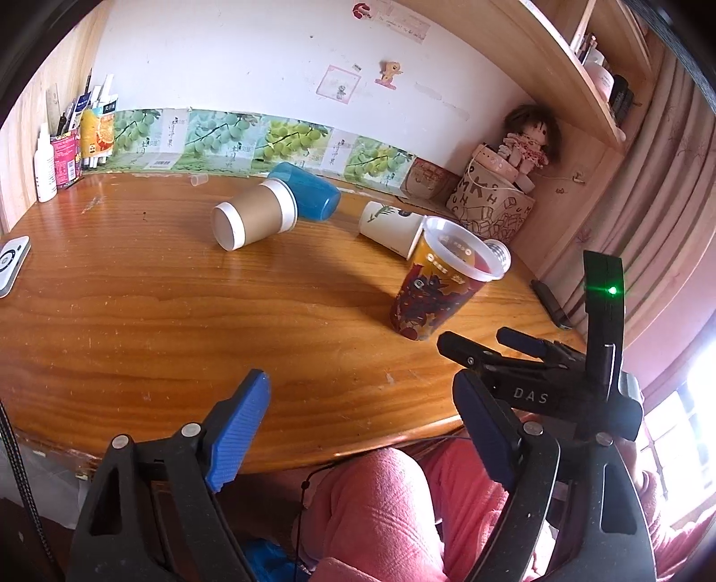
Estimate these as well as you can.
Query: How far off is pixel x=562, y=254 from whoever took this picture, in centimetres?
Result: 57.8 centimetres.
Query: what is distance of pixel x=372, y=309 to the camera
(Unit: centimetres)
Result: 30.1 centimetres.
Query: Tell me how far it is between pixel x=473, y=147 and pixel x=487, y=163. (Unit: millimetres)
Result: 83 millimetres.
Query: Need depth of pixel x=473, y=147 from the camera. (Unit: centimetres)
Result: 61.1 centimetres.
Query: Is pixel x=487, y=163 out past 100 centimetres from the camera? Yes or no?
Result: No.
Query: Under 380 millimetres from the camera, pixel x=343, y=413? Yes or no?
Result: Yes.
